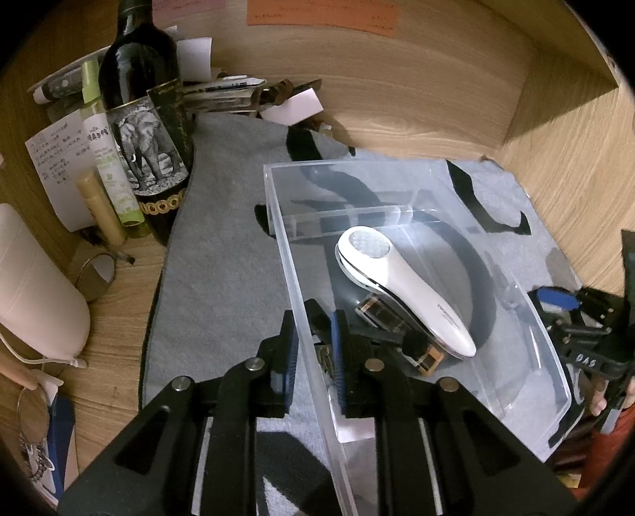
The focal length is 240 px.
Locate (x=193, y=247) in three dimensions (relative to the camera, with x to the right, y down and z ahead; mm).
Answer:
(-121, -8, 217)

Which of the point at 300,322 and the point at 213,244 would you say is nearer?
the point at 300,322

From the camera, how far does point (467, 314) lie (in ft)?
0.646

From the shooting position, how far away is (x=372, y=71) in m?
0.285

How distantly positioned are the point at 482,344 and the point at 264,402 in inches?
8.09

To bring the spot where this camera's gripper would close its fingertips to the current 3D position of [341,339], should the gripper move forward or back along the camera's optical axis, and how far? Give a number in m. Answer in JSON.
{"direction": "back", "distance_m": 0.036}

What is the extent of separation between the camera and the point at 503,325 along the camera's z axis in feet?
0.618

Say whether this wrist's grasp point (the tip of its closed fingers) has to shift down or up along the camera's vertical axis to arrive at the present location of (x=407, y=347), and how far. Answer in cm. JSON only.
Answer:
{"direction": "down", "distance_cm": 3.3}

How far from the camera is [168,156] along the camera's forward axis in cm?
16.1

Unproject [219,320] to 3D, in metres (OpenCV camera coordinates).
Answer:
(-0.078, 0.052, 0.179)

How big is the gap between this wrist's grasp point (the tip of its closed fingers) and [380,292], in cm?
7.6

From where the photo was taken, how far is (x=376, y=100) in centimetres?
32.5

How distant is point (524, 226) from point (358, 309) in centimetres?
35.3

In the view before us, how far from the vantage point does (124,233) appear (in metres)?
0.226

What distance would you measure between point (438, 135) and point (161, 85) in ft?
1.475

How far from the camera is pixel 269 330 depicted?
0.587ft

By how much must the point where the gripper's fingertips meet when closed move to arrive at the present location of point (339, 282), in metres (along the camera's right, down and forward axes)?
(0.020, -0.011, 0.081)

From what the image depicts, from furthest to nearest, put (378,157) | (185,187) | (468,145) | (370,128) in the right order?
(468,145)
(370,128)
(378,157)
(185,187)

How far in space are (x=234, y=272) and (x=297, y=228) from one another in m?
0.075

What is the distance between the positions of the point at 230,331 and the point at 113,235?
0.645 ft

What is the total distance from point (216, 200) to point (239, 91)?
117 millimetres

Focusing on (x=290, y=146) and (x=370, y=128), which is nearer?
(x=290, y=146)

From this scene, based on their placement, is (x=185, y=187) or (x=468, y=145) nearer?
(x=185, y=187)

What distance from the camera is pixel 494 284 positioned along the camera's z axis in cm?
22.2

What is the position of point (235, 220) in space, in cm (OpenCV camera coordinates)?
(-8.5, -3.7, 24.4)

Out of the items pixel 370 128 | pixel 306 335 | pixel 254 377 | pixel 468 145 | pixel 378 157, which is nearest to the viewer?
pixel 254 377

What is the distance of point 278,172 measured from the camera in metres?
0.191
